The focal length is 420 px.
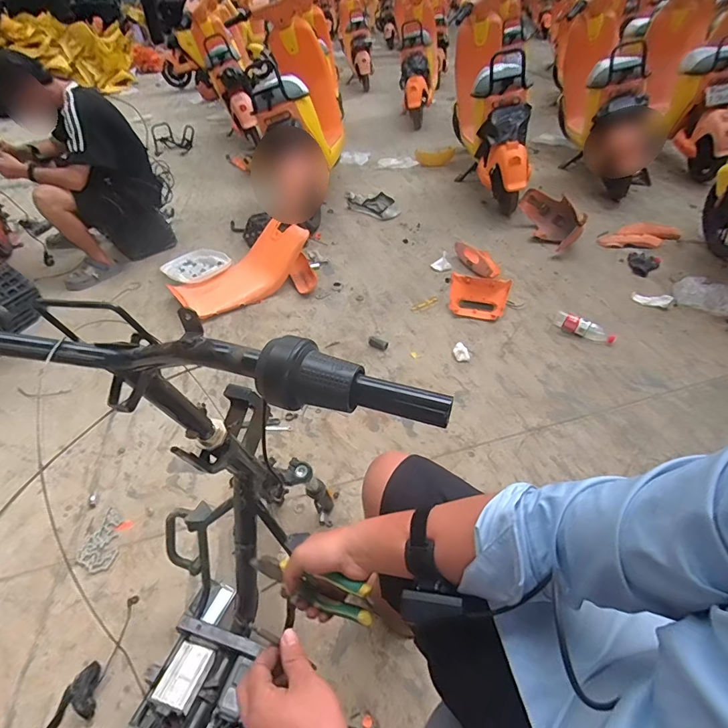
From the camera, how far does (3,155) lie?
5.567 feet

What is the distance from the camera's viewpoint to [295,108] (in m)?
1.993

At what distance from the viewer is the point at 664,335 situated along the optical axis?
1.637 metres

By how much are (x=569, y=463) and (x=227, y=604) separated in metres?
0.976

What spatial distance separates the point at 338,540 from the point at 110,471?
3.330 ft

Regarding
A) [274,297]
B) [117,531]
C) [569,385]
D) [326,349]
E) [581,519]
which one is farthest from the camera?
[274,297]

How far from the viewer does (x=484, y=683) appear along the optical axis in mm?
446

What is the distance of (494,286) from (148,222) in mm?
1663

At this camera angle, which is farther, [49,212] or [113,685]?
[49,212]

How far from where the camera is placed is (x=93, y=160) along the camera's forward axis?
68.64 inches

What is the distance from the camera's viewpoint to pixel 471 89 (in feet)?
7.695

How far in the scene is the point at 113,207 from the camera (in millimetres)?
1892

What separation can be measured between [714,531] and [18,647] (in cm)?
128.1

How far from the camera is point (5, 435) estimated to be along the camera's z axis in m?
1.330

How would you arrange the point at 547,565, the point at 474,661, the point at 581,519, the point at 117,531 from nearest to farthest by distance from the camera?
the point at 581,519
the point at 547,565
the point at 474,661
the point at 117,531

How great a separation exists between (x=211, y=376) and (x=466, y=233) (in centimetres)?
155.7

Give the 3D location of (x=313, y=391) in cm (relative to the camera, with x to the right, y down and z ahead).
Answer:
(-3.4, 1.8, 28.4)

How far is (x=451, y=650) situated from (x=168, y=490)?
0.959 m

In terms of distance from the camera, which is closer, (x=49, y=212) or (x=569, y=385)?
(x=569, y=385)

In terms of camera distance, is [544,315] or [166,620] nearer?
[166,620]

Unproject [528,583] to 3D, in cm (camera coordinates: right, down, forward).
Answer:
(15.9, 21.3, 40.6)

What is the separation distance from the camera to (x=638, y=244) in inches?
85.47

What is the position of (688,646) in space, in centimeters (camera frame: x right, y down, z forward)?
(19.7, 17.2, 25.4)
